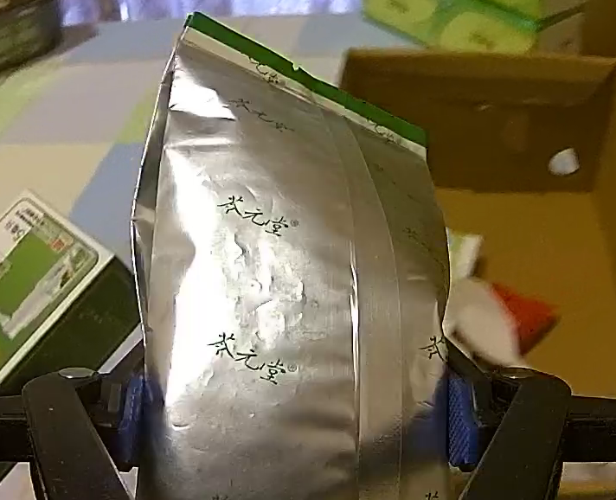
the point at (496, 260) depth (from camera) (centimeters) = 47.4
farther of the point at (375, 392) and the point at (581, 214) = point at (581, 214)
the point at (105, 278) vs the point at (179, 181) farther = point at (105, 278)
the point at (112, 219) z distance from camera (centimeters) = 54.2
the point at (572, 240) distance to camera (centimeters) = 47.9
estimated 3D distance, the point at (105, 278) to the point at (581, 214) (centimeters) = 42.3
